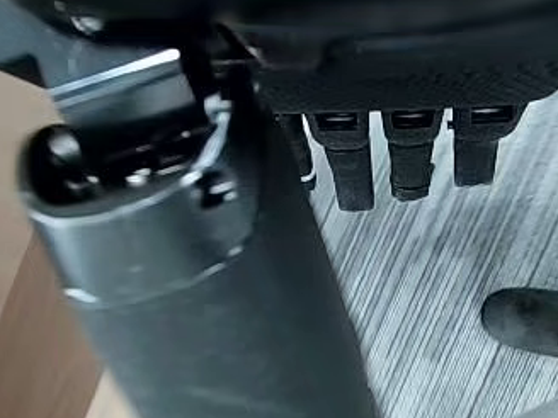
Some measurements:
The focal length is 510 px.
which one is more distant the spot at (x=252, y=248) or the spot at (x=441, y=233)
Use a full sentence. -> Depth comparison of the spot at (x=252, y=248) and the spot at (x=441, y=233): the farther is the spot at (x=441, y=233).
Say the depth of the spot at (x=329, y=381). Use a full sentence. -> The camera depth at the spot at (x=329, y=381) is 73 mm.
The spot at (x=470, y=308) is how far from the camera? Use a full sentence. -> The distance between the lens and the spot at (x=470, y=308) is 558 mm.
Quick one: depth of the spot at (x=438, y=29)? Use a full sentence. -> The spot at (x=438, y=29) is at a depth of 59 mm.
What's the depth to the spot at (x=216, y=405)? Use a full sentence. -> The distance from the camera to the spot at (x=216, y=405) is 70 mm.
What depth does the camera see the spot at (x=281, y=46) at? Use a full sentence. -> In this image, the depth of the spot at (x=281, y=46) is roughly 63 mm.
